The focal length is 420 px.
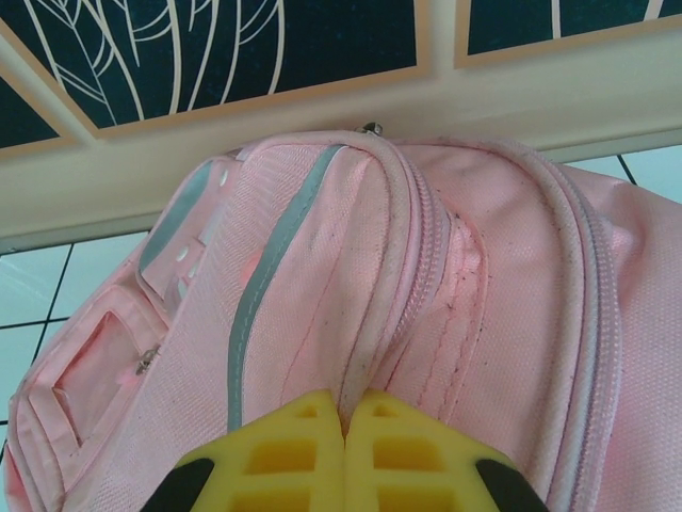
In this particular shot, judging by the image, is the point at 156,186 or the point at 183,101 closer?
the point at 183,101

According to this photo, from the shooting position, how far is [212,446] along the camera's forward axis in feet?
0.224

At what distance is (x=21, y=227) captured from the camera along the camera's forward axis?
517 mm

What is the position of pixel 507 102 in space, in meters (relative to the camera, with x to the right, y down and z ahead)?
(0.156, -0.144, 0.388)

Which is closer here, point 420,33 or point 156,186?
point 420,33

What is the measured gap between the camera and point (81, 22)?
322 mm

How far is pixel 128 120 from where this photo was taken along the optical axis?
398 millimetres

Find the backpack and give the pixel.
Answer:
(321,267)

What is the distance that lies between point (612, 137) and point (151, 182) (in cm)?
48.3

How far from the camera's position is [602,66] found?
362 mm

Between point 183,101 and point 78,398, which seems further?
point 183,101

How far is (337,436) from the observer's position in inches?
2.77

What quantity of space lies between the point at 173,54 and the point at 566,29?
322 mm

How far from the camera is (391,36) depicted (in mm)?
339

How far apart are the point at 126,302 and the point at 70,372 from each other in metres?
0.065

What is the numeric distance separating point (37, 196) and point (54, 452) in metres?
0.313

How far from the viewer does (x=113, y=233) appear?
48.8 cm

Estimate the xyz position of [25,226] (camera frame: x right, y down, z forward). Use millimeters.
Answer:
(-388, -39, 515)
